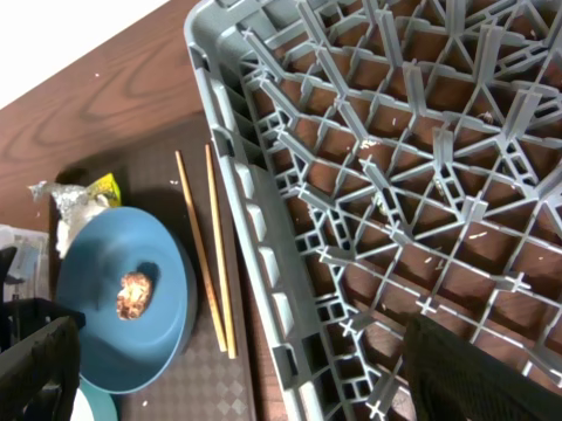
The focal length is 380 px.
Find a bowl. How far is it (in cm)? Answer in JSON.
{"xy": [124, 243], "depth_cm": 47.3}
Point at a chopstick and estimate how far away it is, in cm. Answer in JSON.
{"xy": [226, 299], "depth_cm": 40.3}
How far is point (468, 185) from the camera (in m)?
0.311
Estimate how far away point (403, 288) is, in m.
0.319
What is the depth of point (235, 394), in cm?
38.6
